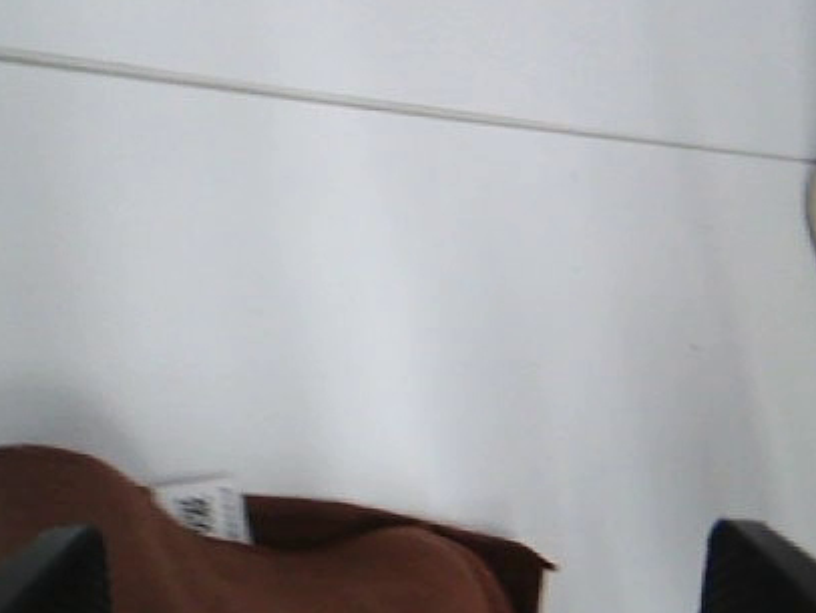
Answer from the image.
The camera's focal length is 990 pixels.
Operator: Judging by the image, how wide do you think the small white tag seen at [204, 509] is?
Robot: The small white tag seen at [204, 509]: about 0.020 m.
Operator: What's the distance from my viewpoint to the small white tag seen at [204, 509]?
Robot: It's 0.268 m away.
